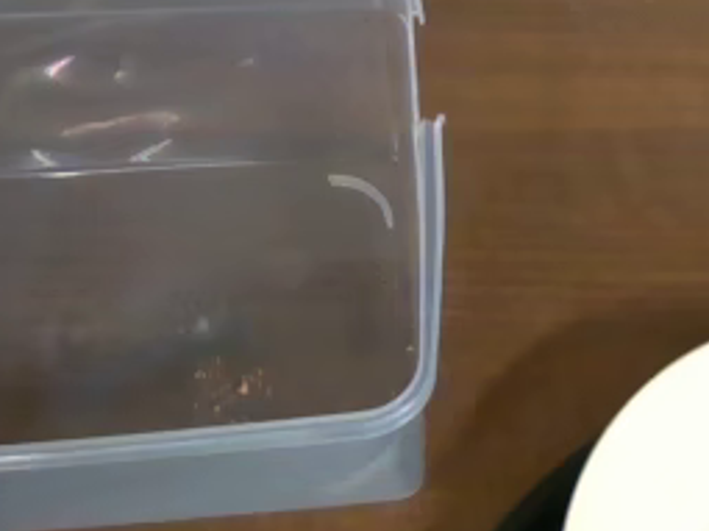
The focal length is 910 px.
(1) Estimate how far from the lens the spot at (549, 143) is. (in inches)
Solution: About 16.6 in.
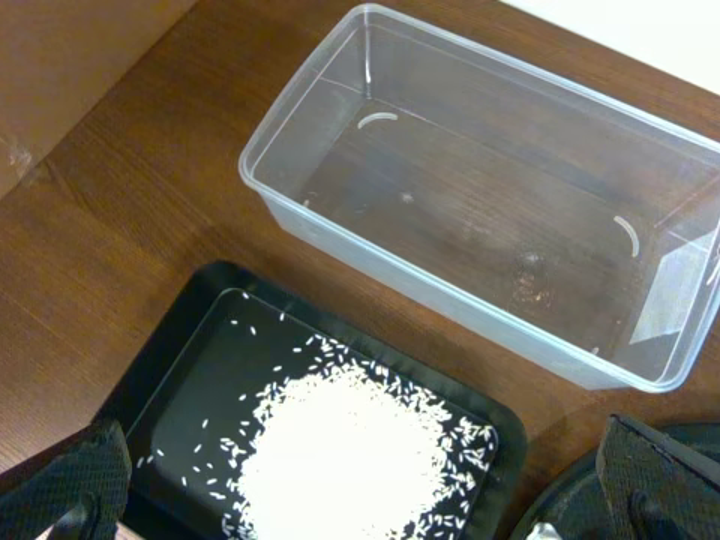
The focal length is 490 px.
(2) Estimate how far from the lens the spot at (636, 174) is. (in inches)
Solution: About 15.2 in.
